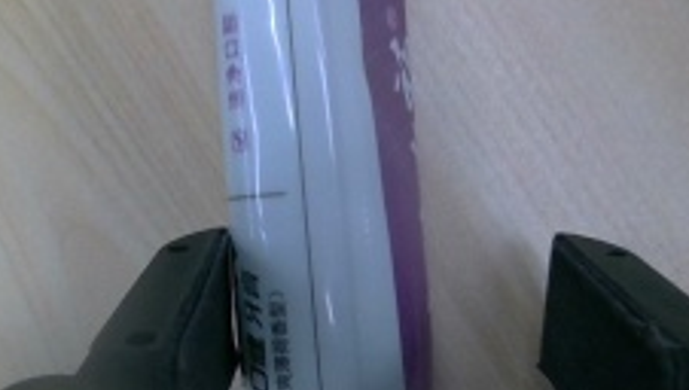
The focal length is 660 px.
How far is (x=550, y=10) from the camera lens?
12.4cm

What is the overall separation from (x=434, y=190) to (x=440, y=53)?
0.084 feet

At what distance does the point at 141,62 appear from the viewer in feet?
0.429

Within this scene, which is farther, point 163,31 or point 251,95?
point 163,31

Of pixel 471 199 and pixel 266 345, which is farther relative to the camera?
pixel 471 199

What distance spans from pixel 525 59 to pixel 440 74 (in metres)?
0.016

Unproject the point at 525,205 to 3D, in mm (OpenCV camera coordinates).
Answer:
(33, 2, 123)

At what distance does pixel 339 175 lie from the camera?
9.8cm

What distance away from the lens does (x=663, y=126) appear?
4.76 inches

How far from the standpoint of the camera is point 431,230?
12.4 centimetres

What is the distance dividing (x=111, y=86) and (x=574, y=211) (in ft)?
0.301

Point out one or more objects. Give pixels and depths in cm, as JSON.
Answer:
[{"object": "white tube", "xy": [327, 181], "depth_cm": 9.8}]

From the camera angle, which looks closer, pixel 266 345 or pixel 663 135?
pixel 266 345

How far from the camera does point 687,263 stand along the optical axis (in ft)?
0.391

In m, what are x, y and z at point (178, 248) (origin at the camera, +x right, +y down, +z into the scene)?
(-0.023, 0.007, 0.091)

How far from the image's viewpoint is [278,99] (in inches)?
3.83

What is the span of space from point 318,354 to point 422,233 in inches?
1.38

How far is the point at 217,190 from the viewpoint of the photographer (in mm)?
128
